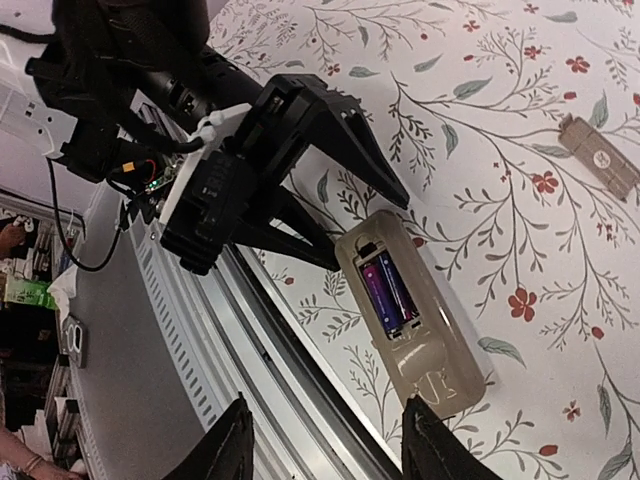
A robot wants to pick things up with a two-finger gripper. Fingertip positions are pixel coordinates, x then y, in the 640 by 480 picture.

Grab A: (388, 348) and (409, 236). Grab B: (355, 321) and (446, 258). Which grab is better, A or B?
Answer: B

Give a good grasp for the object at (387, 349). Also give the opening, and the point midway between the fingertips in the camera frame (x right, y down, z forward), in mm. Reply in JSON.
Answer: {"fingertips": [[365, 340], [458, 285]], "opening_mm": 69, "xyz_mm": [54, 47, 198]}

